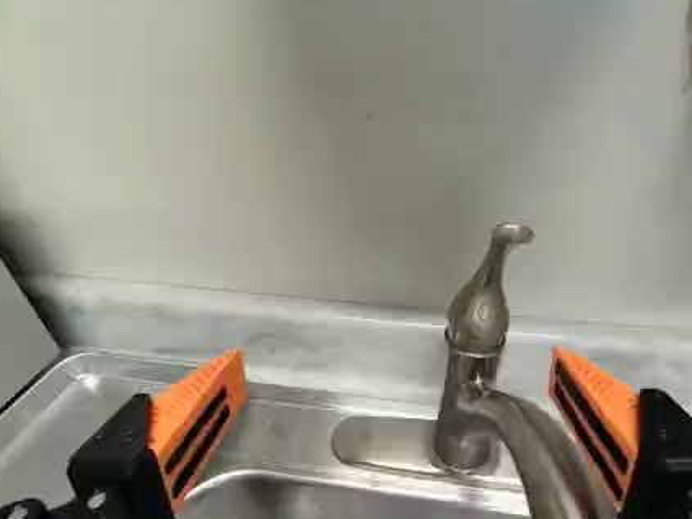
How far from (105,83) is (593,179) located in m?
0.431

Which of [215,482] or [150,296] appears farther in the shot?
[150,296]

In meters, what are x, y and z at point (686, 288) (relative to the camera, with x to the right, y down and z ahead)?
(0.323, 0.028, 0.326)

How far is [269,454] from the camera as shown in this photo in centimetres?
39.3

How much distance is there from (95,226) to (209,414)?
15.56 inches

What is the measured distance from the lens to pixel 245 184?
0.391 metres

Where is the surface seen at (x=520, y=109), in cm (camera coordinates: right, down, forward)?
(13.7, -11.7, 29.2)

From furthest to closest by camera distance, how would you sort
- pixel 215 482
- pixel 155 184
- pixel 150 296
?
1. pixel 150 296
2. pixel 155 184
3. pixel 215 482

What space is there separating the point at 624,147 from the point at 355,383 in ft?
1.172

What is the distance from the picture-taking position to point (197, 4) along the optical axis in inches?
12.50

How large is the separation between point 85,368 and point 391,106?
18.73 inches

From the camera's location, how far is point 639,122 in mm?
273

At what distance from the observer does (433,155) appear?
32.8 cm

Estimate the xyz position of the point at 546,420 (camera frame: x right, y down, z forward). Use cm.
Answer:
(10.3, 8.3, 18.4)

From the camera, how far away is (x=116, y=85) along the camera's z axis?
0.370 meters

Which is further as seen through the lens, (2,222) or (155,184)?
(2,222)

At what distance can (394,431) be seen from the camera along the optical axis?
389 mm

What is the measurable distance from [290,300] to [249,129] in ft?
0.609

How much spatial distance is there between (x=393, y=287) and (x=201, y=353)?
0.837 ft

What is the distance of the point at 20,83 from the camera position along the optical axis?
1.291ft

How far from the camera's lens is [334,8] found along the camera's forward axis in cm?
29.4

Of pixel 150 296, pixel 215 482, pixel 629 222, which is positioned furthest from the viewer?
pixel 150 296

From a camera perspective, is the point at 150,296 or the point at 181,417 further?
the point at 150,296
